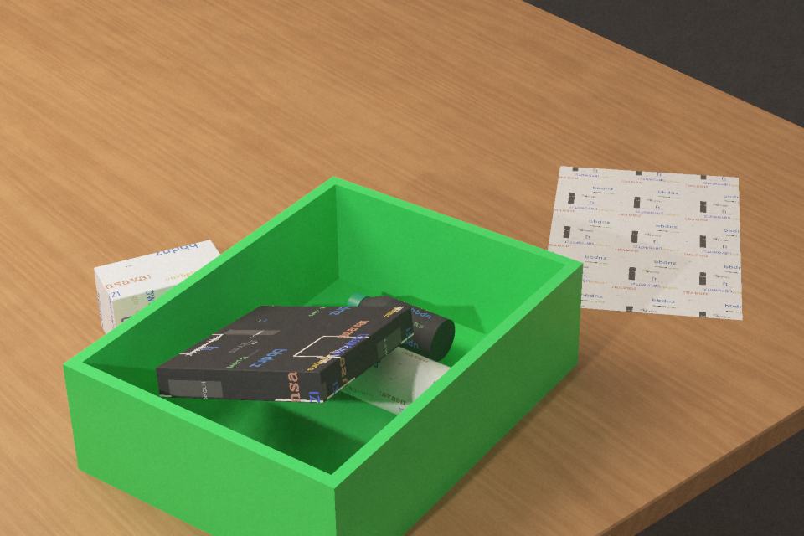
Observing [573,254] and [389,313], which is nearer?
[389,313]

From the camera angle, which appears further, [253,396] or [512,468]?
[512,468]

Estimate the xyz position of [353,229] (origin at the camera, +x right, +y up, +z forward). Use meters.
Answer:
(-0.050, 0.040, 1.779)

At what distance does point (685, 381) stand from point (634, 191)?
368 millimetres

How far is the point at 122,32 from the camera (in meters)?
2.360

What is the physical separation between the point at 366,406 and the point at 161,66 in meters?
0.801

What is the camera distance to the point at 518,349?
61.82 inches

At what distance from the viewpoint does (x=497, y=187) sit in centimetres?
199.1

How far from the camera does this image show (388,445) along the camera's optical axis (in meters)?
1.413

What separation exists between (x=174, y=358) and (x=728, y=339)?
57.5 cm

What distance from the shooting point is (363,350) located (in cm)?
150.9

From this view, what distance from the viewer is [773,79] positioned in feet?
12.777

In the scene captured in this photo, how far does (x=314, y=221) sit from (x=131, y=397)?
14.10 inches

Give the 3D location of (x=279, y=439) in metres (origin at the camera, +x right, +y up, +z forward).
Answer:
(-0.115, -0.161, 1.598)

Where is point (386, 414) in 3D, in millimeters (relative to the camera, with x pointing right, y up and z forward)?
(-15, -141, 1627)

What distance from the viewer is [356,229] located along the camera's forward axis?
1776 millimetres

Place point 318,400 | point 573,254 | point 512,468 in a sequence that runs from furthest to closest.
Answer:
point 573,254, point 512,468, point 318,400

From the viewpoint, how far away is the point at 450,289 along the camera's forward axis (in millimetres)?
1736

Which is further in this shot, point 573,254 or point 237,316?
point 573,254

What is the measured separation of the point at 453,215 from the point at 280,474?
0.614 m

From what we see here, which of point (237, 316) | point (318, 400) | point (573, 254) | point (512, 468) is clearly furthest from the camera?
point (573, 254)

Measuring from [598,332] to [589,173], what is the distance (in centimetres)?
32.5

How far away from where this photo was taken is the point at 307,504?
1389 millimetres
